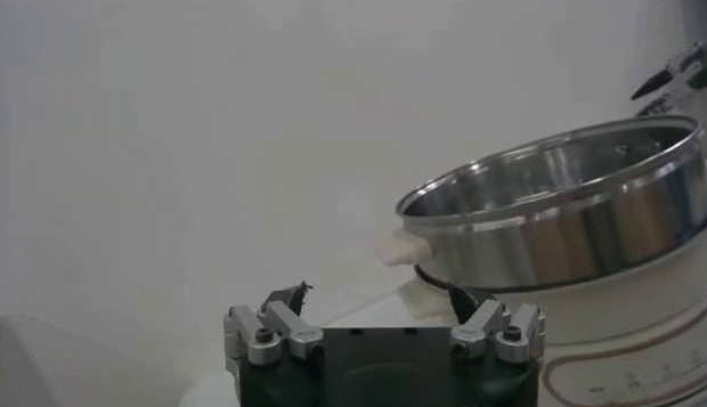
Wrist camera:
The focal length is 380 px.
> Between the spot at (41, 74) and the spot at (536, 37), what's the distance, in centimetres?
~89.5 cm.
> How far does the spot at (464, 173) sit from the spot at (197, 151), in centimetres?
~42.9 cm.
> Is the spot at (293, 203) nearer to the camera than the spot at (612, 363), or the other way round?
The spot at (612, 363).
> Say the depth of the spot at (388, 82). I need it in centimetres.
~70.6 cm.
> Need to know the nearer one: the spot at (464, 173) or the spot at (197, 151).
The spot at (464, 173).
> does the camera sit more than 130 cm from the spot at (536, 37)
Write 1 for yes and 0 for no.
0
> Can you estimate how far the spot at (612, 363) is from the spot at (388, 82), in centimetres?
~57.0 cm.
